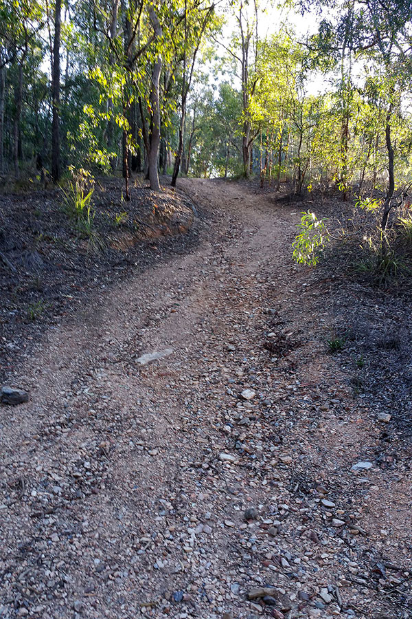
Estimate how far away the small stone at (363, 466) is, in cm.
335.0
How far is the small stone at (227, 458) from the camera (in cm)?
361.7
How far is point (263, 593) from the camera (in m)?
2.42
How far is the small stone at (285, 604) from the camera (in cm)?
236.3
